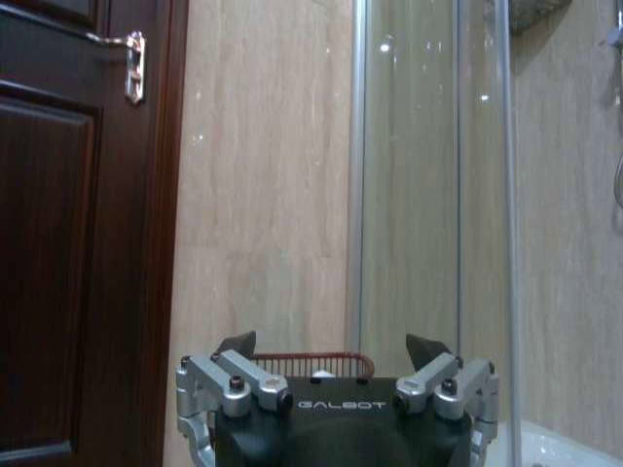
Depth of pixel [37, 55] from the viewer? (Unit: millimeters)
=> About 731mm.
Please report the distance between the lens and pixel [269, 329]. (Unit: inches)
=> I'd estimate 33.2in.
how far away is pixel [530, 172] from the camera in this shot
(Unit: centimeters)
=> About 131.5cm from the camera.
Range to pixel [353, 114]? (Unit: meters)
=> About 0.983m.
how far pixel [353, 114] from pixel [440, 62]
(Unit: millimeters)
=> 309mm
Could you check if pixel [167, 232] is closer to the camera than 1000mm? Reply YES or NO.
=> YES
